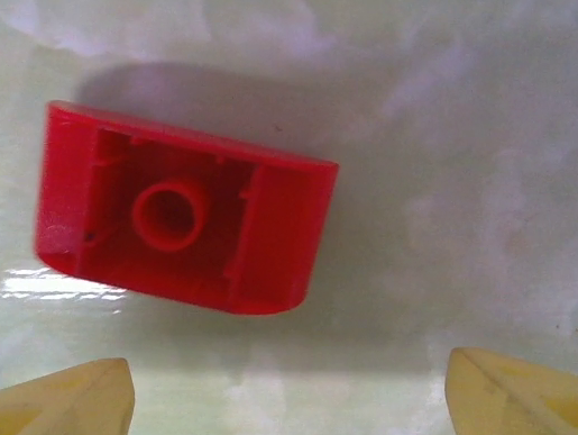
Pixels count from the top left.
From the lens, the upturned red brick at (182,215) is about 9.8cm away.
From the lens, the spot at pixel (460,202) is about 10.4cm away.
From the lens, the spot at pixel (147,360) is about 11.5cm away.
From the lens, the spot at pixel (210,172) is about 9.6cm away.
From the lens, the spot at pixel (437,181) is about 10.3cm away.
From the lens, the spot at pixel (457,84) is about 9.7cm away.
